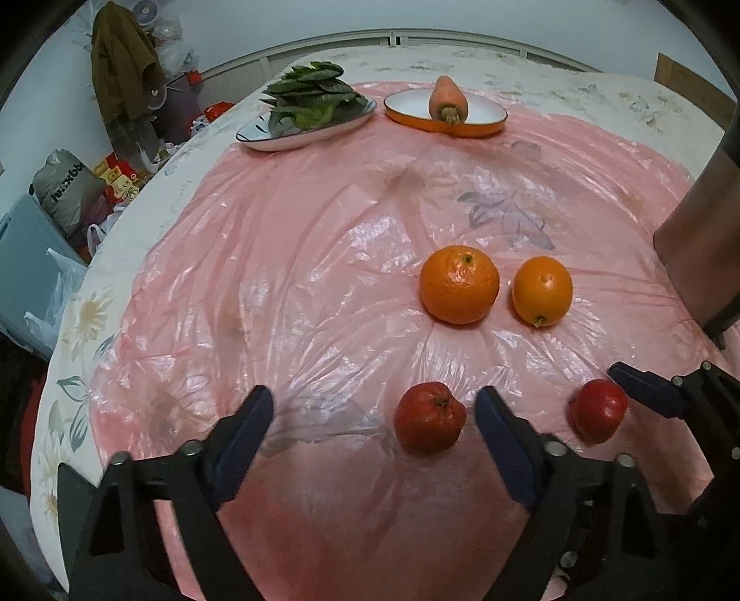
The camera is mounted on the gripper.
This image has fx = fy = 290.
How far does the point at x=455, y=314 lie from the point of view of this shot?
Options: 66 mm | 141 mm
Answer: 141 mm
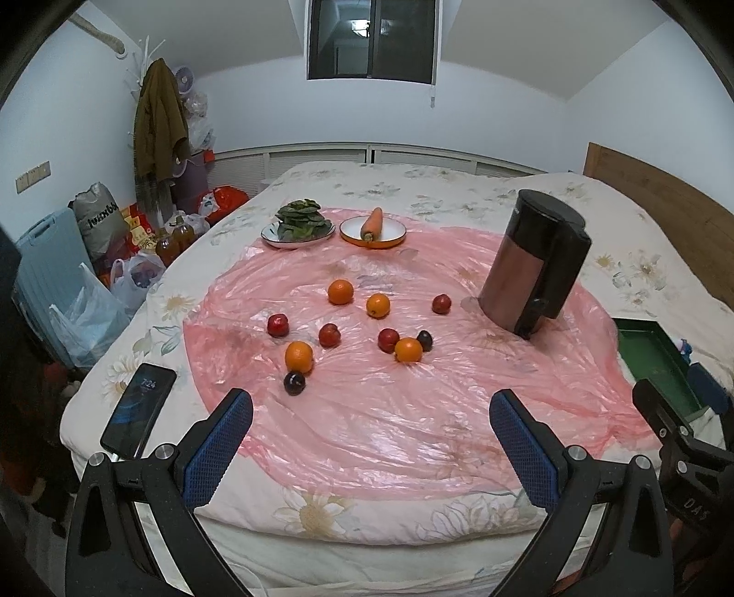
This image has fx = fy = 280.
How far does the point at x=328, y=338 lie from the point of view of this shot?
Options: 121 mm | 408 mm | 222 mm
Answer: 408 mm
